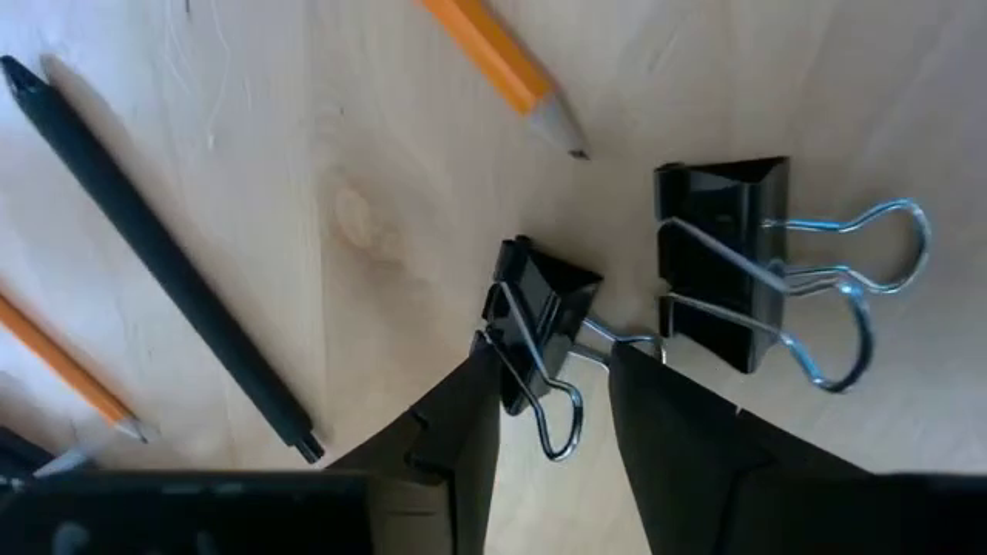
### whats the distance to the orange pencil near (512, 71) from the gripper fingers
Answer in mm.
61 mm.

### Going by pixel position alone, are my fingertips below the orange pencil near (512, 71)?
Yes.

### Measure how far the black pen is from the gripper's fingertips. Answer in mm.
153 mm.

